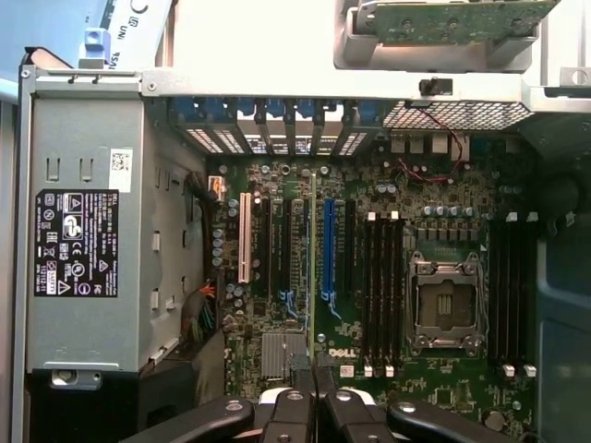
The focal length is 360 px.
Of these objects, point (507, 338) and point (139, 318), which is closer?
point (139, 318)

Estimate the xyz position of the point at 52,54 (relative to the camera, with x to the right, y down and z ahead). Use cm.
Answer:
(-15.5, -10.9, 23.0)

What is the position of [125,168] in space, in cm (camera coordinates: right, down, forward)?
(-10.1, -3.4, 21.5)

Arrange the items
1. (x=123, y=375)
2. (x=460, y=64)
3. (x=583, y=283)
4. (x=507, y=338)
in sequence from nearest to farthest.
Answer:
(x=123, y=375), (x=583, y=283), (x=507, y=338), (x=460, y=64)

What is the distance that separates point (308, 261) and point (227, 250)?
0.081 m

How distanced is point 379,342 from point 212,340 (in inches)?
6.38

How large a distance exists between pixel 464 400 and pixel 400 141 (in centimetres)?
26.2

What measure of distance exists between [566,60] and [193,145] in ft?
1.306

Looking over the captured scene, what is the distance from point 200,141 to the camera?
0.304 m

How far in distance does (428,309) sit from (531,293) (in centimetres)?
10.5

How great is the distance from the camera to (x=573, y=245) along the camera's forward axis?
31.4 centimetres

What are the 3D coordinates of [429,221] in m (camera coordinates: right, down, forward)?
(0.134, -0.004, 0.359)

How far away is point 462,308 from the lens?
0.356 metres

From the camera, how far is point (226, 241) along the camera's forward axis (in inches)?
14.14

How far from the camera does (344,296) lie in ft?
1.178

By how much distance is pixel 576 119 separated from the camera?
0.253m

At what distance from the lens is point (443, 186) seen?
0.360m

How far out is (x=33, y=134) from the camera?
215mm

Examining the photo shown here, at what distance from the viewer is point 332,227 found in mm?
351

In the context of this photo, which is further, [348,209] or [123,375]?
[348,209]

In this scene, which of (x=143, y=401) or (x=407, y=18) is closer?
(x=143, y=401)

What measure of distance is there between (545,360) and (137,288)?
36.8cm

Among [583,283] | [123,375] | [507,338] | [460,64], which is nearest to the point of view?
[123,375]
